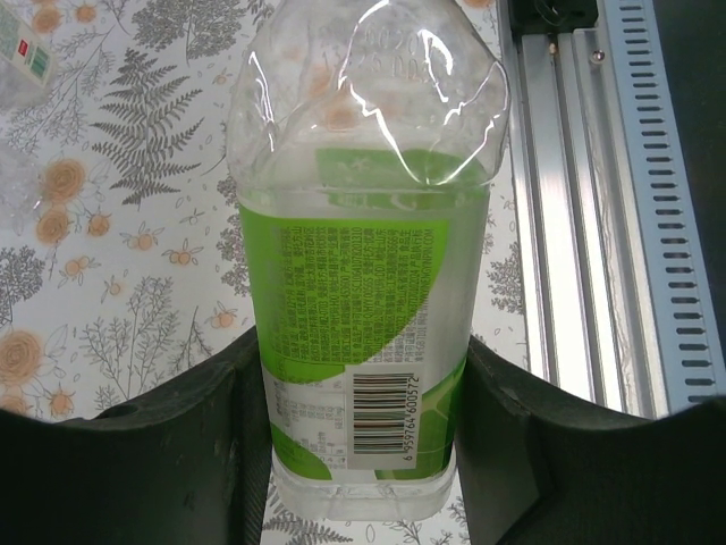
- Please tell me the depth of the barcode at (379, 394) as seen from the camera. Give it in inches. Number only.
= 4
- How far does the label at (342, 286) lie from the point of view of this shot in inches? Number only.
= 3
